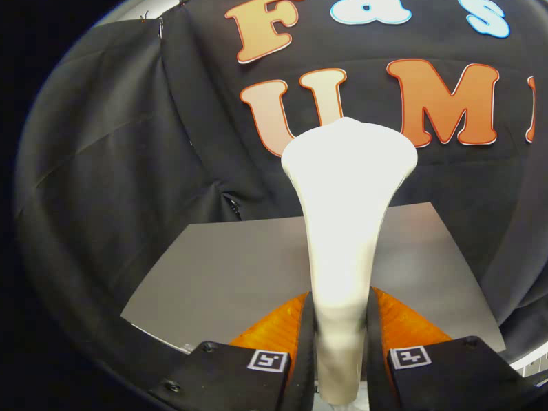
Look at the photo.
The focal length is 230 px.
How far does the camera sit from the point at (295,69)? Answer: Approximately 0.593 meters.
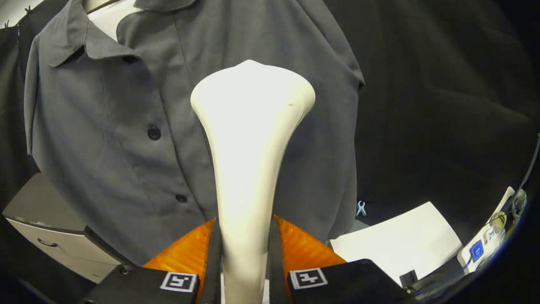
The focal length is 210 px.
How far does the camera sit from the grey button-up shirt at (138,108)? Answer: Approximately 0.187 meters.
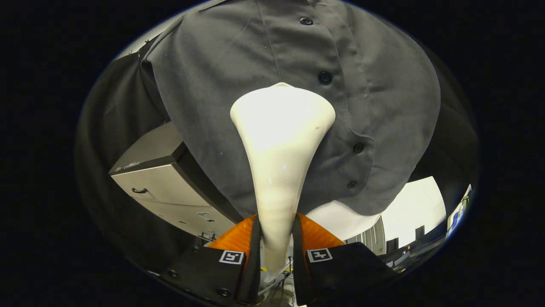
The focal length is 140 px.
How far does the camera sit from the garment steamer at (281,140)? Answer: Approximately 0.116 meters.
